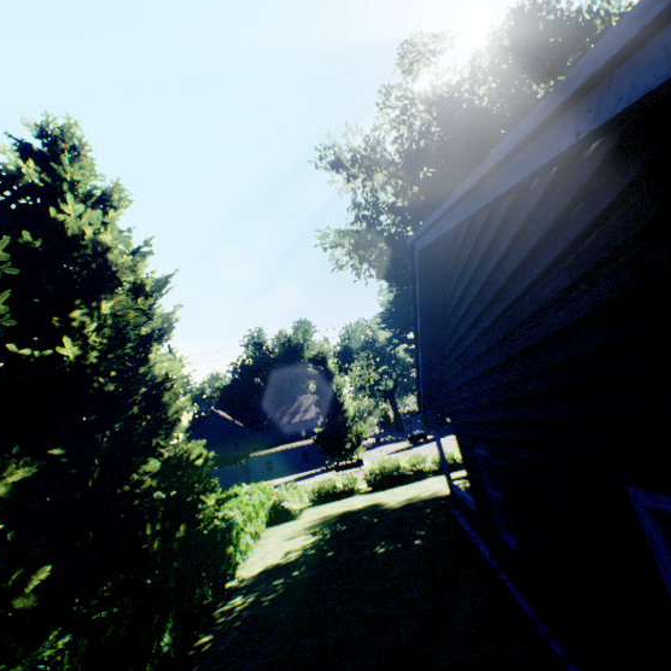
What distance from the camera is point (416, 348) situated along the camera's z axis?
7.95 metres

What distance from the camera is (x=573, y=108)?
1.46 m

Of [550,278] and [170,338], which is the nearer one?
[550,278]

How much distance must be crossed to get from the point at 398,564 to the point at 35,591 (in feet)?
25.9

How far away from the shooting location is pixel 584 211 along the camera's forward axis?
2.39 meters

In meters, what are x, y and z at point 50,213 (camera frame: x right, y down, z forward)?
(-7.45, -3.22, 9.97)

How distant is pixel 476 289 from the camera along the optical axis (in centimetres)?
493

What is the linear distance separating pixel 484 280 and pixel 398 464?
828 inches

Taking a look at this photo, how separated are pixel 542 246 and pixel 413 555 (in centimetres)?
1016

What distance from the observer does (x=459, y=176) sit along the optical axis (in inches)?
743

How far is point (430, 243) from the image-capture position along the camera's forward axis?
4.57 meters

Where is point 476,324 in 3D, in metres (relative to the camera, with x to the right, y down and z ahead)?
(1.95, -0.17, 5.34)

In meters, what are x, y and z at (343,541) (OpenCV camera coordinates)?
(0.29, 7.11, 13.77)

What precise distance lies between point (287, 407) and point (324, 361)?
1545cm

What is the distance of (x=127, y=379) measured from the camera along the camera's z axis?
32.3ft

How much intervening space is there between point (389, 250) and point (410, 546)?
48.8 ft

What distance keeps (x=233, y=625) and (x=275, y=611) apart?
95 cm

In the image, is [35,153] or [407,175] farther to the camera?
[407,175]

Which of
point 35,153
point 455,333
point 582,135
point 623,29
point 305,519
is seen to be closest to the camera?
point 623,29

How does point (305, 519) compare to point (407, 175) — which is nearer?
point (305, 519)

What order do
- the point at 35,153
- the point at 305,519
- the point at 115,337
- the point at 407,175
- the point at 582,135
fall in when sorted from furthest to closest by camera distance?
the point at 407,175
the point at 305,519
the point at 35,153
the point at 115,337
the point at 582,135

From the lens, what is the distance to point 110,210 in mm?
11310

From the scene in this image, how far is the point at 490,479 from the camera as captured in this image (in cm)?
738
